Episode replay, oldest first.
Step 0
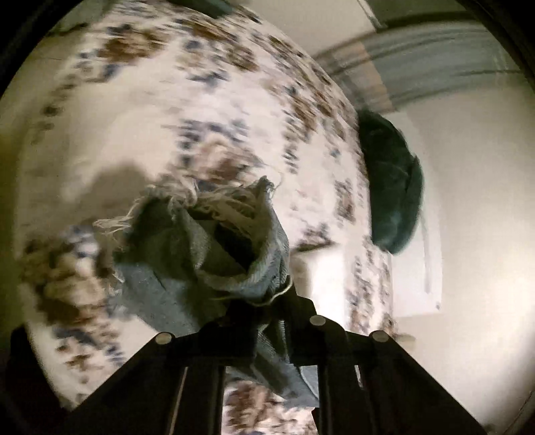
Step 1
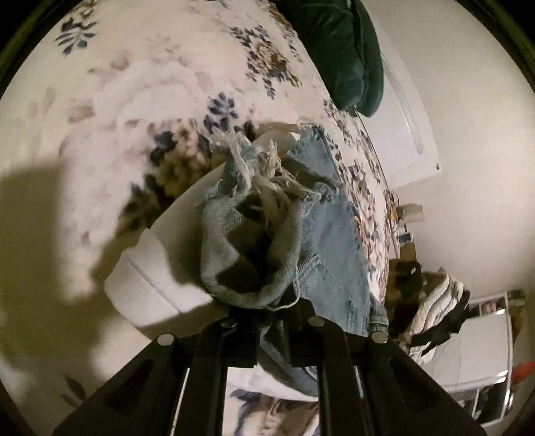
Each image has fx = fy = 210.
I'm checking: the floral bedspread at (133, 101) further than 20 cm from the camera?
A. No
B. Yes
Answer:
A
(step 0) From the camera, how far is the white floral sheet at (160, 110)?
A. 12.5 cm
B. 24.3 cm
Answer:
B
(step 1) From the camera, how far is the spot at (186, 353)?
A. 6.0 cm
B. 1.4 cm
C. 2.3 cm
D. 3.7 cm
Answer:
A
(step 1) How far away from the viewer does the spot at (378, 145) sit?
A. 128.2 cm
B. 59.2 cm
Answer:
A
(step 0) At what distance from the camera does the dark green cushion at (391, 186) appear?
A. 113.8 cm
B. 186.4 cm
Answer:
A
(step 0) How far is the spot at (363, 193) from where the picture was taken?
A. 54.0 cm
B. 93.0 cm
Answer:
B
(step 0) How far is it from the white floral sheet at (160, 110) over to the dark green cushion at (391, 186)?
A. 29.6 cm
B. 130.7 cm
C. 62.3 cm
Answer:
B
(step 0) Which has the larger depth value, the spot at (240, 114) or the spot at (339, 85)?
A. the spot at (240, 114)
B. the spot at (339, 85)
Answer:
B
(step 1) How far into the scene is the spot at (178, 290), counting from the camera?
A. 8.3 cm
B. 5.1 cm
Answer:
A
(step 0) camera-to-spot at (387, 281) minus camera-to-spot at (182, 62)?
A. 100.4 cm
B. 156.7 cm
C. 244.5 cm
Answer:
A
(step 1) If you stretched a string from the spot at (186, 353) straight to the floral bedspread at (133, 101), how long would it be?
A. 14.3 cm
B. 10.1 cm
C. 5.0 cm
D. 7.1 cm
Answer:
A
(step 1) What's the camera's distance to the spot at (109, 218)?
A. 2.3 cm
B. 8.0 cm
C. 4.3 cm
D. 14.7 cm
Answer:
B
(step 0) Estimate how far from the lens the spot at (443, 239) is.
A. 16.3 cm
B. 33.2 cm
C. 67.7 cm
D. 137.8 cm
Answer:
D
